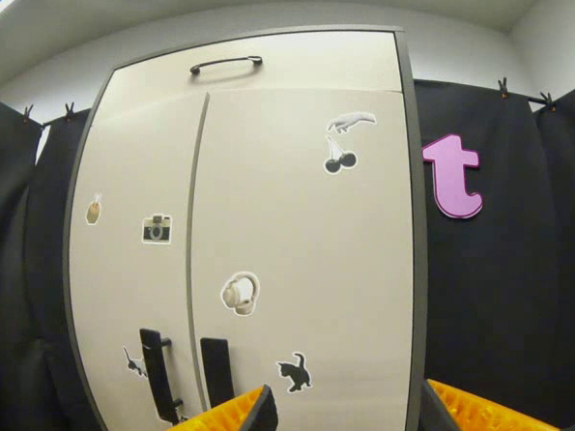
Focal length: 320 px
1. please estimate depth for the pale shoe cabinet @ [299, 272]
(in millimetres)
366 millimetres
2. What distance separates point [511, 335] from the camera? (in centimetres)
70.9 centimetres
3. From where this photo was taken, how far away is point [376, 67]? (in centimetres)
43.5 centimetres
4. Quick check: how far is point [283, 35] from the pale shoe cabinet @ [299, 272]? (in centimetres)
47.8 centimetres
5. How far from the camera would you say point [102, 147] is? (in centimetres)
47.1 centimetres
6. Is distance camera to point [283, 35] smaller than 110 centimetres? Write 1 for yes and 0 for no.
1
